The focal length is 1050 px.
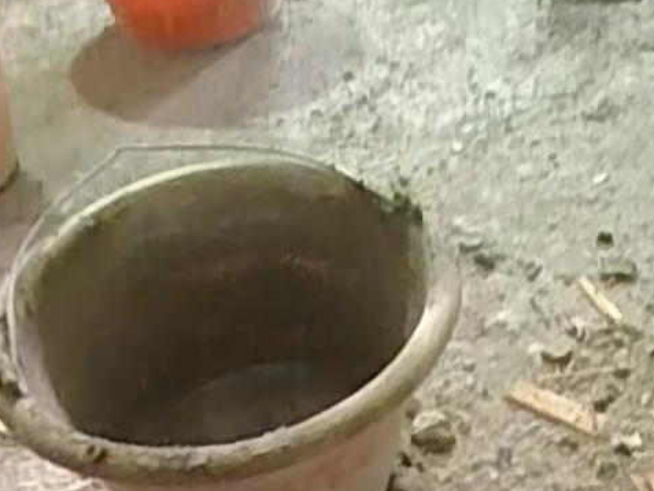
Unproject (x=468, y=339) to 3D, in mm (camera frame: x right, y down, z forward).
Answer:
(100, 67, 740)

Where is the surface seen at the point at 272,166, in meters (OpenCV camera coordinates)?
(-0.034, -0.050, 0.662)

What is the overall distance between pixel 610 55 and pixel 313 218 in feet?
1.646

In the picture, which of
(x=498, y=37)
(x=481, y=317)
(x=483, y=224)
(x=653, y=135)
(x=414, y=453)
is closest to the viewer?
(x=414, y=453)

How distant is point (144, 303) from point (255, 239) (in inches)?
3.17

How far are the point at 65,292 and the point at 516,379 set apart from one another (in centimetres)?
29.7

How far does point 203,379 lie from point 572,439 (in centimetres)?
24.0

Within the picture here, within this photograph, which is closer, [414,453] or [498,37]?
[414,453]

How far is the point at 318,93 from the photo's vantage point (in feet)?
3.399

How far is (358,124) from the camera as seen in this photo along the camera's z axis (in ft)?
3.210

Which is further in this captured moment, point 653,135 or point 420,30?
point 420,30

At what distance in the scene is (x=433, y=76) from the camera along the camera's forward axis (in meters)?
1.057

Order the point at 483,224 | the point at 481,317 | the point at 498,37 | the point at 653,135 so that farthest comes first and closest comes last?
the point at 498,37 → the point at 653,135 → the point at 483,224 → the point at 481,317

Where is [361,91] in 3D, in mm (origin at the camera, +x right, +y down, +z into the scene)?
(34, -153, 1036)

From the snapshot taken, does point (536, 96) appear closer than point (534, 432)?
No

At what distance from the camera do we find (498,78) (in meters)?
1.038

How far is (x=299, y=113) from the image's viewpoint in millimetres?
1006

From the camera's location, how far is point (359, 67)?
3.532 ft

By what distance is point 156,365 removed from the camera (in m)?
0.675

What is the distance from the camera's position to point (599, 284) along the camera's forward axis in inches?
30.05

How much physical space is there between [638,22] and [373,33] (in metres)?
0.285

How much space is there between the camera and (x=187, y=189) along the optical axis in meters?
0.656

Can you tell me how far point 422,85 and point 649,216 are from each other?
307 mm
